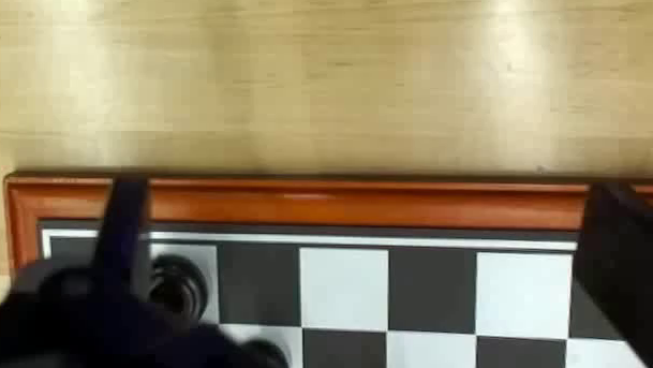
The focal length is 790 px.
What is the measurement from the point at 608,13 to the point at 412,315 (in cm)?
16.1

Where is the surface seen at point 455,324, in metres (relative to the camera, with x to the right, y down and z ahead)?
(0.058, 0.064, 0.379)

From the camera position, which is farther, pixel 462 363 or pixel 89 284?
pixel 462 363

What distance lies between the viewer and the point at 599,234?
0.161 meters

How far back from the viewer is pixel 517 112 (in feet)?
1.214

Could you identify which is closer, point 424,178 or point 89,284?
point 89,284

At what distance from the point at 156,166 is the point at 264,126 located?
5.8 cm

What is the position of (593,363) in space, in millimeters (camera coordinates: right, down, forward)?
(119, 80, 382)

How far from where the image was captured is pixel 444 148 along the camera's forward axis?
1.231 feet

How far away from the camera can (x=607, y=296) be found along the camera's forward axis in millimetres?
159

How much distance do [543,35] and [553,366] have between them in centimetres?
15.1

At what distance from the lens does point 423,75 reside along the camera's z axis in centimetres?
36.7

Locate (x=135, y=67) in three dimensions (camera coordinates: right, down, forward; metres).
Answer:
(-0.092, -0.056, 0.370)

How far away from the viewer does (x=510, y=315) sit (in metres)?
0.377

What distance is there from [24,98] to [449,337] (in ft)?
0.771

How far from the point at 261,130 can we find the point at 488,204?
10.9 centimetres

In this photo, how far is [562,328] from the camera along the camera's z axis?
1.241 feet

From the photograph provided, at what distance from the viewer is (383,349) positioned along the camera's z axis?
0.383 meters

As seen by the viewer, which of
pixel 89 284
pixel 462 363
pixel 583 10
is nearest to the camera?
pixel 89 284

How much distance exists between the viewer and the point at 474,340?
0.381 metres

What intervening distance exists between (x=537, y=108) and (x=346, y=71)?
0.286ft

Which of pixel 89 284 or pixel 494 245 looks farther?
pixel 494 245

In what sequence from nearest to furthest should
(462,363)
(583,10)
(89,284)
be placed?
1. (89,284)
2. (583,10)
3. (462,363)
